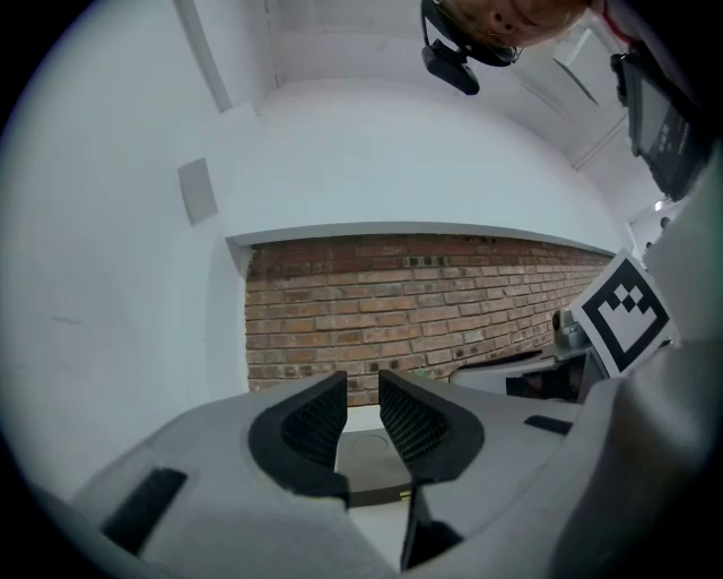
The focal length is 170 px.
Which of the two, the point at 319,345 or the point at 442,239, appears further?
the point at 442,239

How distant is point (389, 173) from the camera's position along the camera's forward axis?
63.2 centimetres

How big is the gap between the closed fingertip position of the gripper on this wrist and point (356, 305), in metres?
0.552

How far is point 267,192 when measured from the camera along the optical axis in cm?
57.6

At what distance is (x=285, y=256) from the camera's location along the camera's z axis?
2.256ft

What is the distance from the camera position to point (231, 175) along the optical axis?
530mm

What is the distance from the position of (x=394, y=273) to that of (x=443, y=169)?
564 mm

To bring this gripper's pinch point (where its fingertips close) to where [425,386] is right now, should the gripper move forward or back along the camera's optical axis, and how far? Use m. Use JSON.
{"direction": "back", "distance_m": 0.030}

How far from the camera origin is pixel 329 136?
0.669 metres

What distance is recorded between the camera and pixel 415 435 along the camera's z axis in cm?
6.5

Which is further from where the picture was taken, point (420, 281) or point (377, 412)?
point (420, 281)

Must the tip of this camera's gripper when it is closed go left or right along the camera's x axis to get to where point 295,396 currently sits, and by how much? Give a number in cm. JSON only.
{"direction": "left", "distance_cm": 3.8}

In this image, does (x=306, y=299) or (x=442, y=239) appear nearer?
(x=306, y=299)

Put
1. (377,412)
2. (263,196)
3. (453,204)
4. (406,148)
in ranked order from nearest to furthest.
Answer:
(377,412) → (263,196) → (453,204) → (406,148)

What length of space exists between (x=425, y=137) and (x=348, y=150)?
0.465 m

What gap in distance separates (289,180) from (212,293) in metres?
0.517

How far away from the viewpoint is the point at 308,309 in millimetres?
645

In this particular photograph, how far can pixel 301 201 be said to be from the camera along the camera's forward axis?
0.577 metres

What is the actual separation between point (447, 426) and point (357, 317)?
1.999 feet

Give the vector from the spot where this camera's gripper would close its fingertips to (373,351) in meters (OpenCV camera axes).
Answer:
(0.034, 0.185, 0.515)

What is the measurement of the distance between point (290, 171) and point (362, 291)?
1.942 feet

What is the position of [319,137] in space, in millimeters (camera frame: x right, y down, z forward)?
(-213, -747, 664)

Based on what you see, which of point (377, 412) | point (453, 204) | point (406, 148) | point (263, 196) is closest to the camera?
point (377, 412)

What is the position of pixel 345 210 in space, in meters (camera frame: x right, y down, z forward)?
(-0.062, -0.280, 0.581)

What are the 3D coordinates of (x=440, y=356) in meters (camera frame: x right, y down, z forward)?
(0.317, 0.280, 0.634)

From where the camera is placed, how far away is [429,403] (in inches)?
2.45

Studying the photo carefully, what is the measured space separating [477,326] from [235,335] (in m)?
1.010
